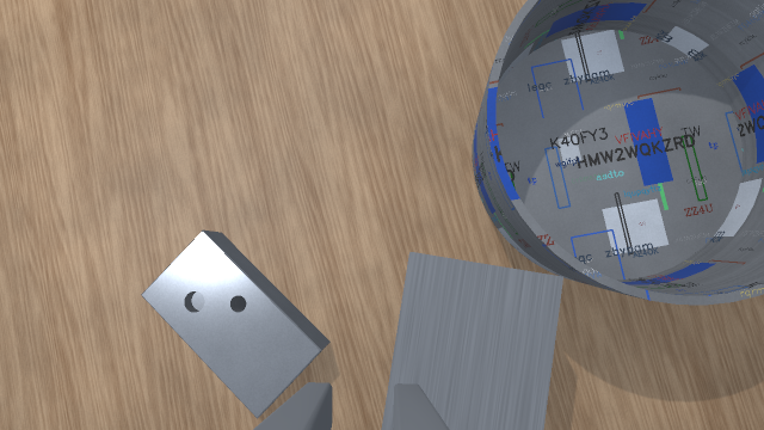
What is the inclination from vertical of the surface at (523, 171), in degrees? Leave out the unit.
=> 90
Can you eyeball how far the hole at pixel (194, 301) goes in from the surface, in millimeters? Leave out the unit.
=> 7
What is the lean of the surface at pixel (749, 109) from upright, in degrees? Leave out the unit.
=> 3
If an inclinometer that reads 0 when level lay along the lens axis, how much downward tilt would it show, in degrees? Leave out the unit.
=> 83
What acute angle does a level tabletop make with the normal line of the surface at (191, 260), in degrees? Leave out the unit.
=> 90
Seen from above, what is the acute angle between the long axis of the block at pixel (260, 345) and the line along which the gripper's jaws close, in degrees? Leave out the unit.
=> 43
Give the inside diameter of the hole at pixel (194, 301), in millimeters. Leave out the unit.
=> 9
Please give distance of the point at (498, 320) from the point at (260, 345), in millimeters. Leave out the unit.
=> 104
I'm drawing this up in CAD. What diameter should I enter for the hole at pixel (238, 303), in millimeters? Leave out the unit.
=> 7
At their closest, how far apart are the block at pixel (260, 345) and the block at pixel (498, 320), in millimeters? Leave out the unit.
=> 31
